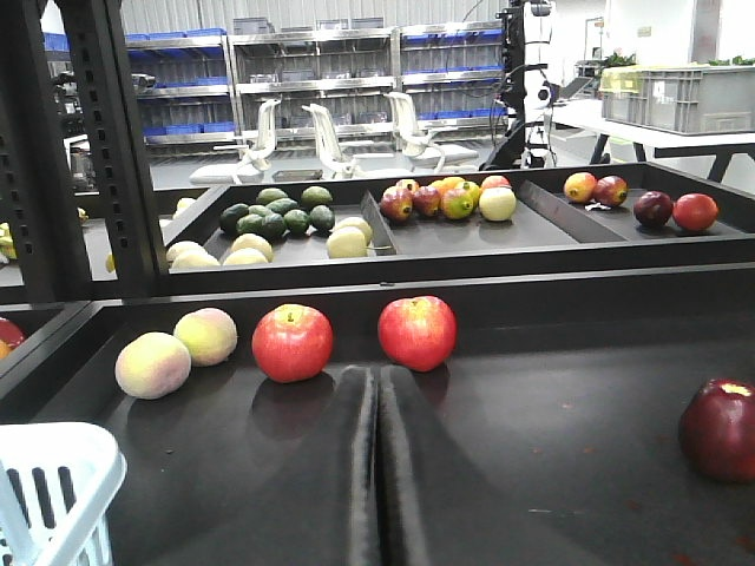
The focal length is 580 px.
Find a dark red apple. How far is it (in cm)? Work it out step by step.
Location: (720, 432)
Endpoints: (716, 379), (716, 480)
Size in the image = 480 − 379 = 101 px
True size ≈ 8.5 cm
Depth = focal length × true size ÷ size in the image = 580 × 8.5 ÷ 101 = 48.8 cm
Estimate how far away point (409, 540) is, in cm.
6.5
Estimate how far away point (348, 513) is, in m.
0.068
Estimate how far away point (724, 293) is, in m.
0.820
